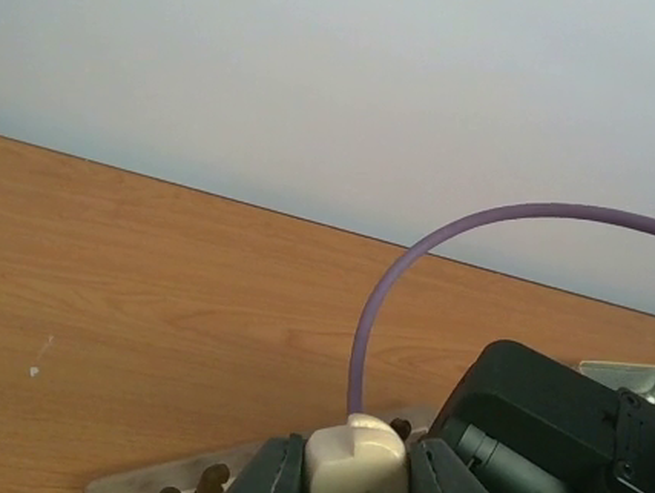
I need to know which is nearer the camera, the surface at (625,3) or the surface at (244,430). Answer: The surface at (244,430).
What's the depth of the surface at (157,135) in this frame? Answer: 66.4 centimeters.
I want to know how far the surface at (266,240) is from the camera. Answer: 66.3 centimeters.
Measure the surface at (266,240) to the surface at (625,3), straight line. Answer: 45.2 centimeters.
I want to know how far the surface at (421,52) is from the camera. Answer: 62.9 centimeters.
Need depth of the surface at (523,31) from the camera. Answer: 62.2 centimeters.
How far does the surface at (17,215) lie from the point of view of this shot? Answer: 54.8 centimeters.
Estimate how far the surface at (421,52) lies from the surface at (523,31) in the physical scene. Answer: 11.0 centimeters.
